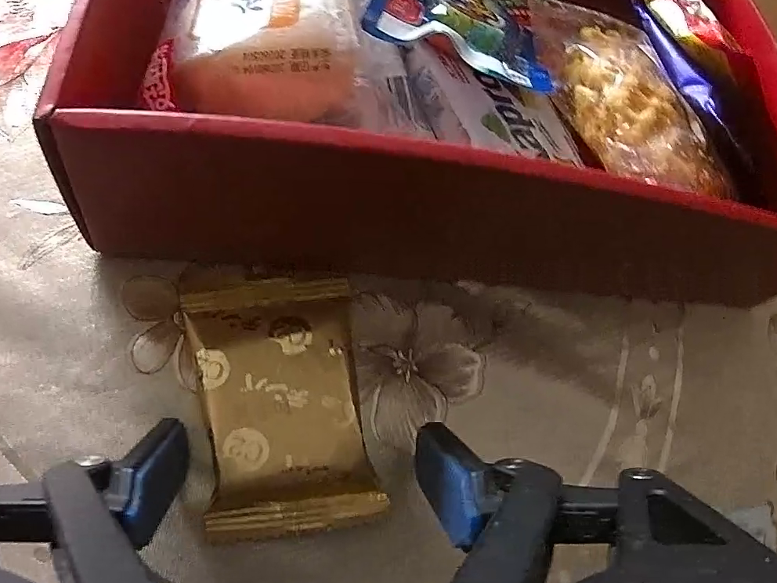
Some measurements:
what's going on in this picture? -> a gripper's two fingers are on either side of a small wrapped packet on a flower-patterned cloth, with an open box of packaged snacks behind it.
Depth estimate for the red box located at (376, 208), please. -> About 0.141 m from the camera.
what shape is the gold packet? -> it's roughly rectangular, with flat crimped ends.
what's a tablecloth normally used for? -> covering and protecting a table
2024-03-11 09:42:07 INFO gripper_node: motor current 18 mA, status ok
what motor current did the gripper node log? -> 18 mA
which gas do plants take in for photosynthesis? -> carbon dioxide
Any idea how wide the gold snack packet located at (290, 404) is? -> Somewhere near 0.041 m.
